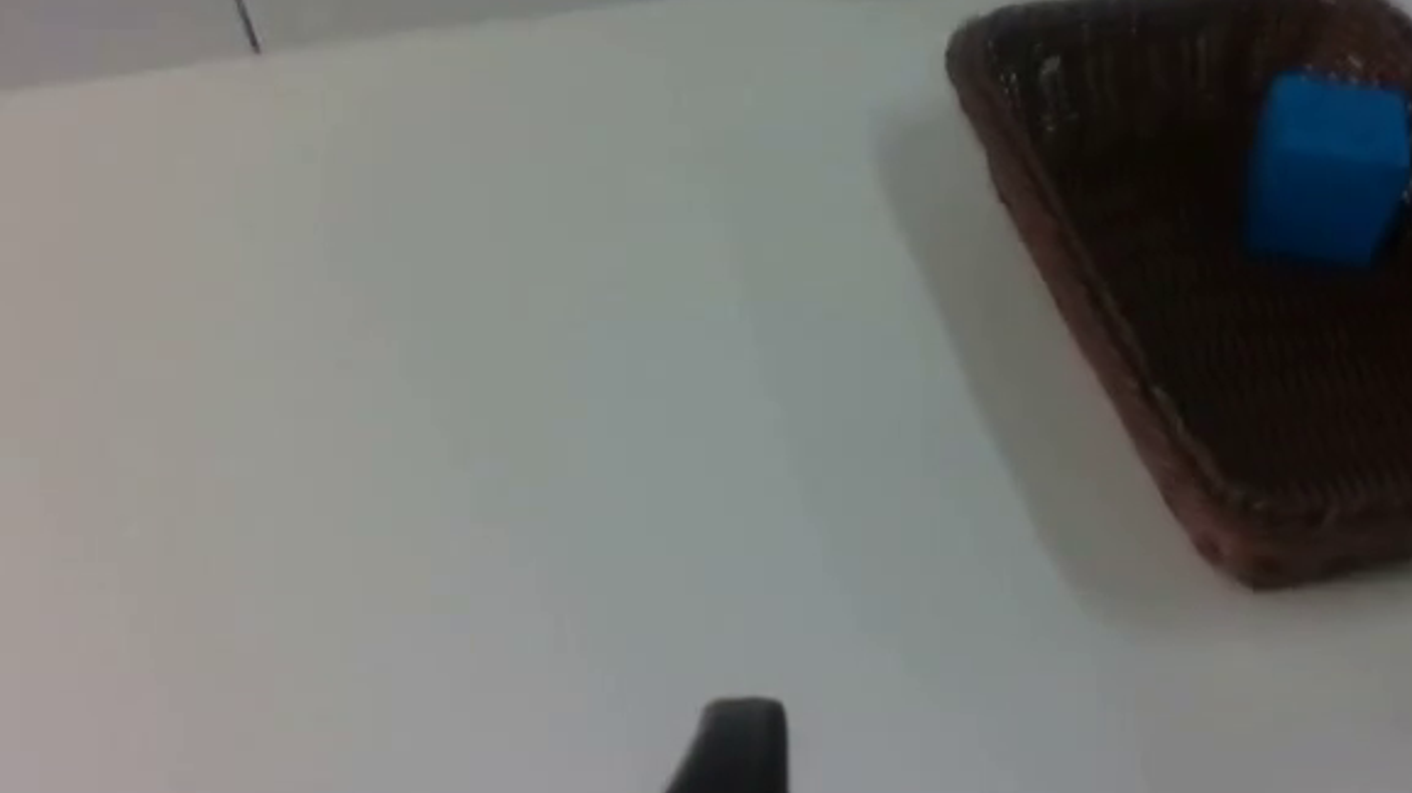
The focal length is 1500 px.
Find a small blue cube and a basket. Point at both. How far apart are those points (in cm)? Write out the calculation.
Small blue cube: at (1330, 157), depth ≈ 55.3 cm
Basket: at (1330, 422), depth ≈ 53.3 cm
Gap across the image ≈ 9.7 cm
Depth gap = 55.3 - 53.3 = 2.0 cm
Straight-line distance = √(gap across the image² + depth gap²) = √(9.7² + 2.0²) = 9.9 cm
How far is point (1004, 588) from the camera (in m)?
0.500
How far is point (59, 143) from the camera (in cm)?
69.4
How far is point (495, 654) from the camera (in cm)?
48.7
